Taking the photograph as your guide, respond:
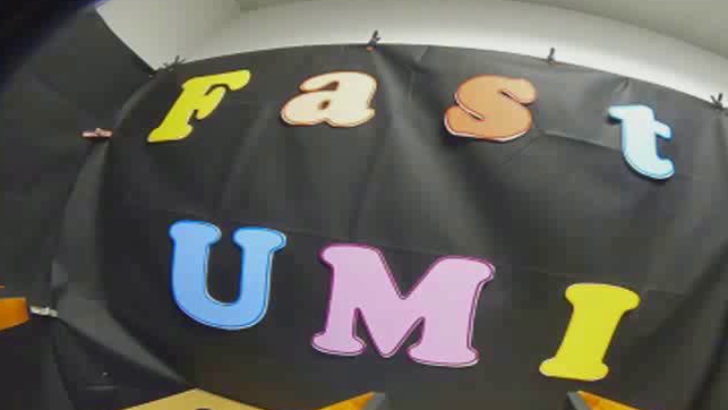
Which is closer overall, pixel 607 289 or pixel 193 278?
pixel 607 289

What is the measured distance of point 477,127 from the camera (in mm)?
720

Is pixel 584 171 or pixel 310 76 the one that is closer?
pixel 584 171

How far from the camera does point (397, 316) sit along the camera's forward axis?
686mm

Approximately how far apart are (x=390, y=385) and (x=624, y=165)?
0.794 meters

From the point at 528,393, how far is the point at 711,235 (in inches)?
25.99

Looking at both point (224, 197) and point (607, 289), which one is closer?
point (607, 289)

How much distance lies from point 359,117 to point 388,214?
0.959ft

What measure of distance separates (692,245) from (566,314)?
0.391 metres

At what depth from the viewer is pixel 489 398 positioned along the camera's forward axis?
0.610 m

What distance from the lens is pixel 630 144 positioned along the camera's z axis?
0.615 meters

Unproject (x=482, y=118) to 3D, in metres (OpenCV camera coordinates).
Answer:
(0.249, -0.231, 0.722)

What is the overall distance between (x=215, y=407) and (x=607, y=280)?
1122 millimetres

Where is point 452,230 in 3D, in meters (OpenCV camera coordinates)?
(0.182, 0.059, 0.690)

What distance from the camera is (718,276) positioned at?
47.2 centimetres

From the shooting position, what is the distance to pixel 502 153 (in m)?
0.690

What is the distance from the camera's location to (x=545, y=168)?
657mm

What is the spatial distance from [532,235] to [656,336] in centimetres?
42.7

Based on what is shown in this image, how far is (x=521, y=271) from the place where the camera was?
640mm

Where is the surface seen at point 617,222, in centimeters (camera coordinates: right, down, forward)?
(53.7, 2.0, 59.3)

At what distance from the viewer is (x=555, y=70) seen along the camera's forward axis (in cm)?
70.8
